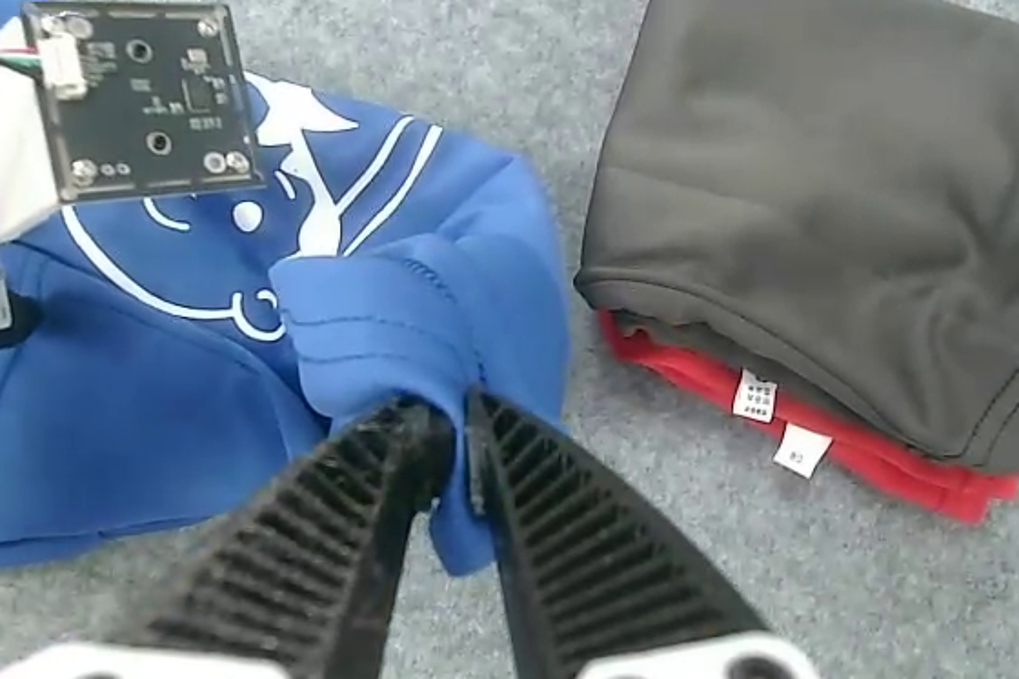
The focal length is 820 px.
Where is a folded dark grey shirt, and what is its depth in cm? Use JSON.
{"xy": [841, 197], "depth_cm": 26.2}
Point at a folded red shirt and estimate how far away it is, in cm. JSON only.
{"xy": [879, 463], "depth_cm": 28.7}
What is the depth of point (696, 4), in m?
0.276
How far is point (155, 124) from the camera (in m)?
0.165
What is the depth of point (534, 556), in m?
0.098
